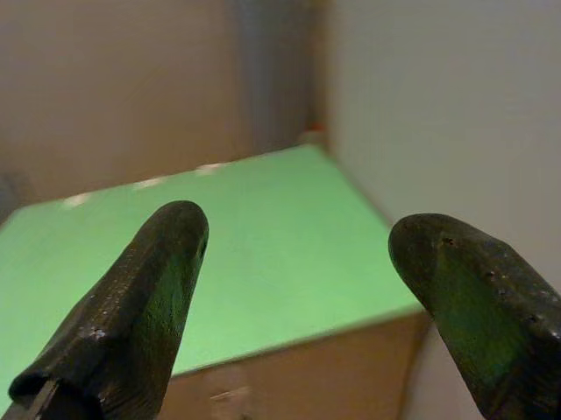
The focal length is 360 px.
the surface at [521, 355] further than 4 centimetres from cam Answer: Yes
